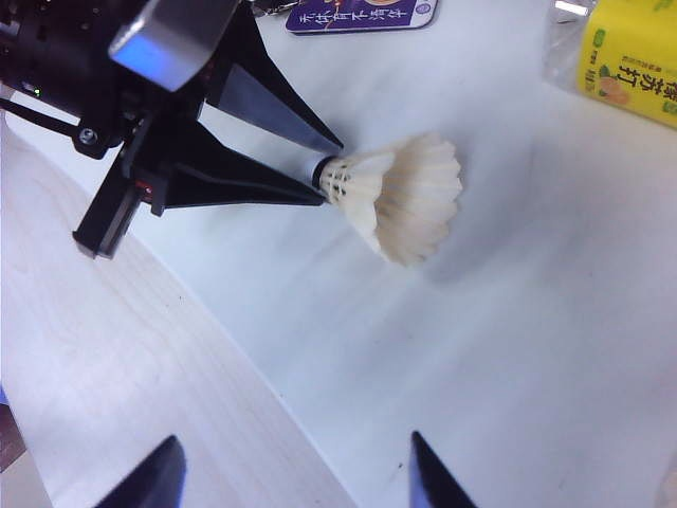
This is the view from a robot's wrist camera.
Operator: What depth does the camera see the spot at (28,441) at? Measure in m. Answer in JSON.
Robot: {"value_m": 0.33}
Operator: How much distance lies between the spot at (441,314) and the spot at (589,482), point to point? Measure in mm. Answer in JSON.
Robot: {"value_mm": 88}
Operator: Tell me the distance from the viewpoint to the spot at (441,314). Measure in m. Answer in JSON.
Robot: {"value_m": 0.23}
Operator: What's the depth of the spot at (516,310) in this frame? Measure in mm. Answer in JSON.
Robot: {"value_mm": 221}
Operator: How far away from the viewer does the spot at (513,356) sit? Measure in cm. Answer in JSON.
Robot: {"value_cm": 21}
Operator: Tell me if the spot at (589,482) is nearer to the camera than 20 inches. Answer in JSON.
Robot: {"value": true}
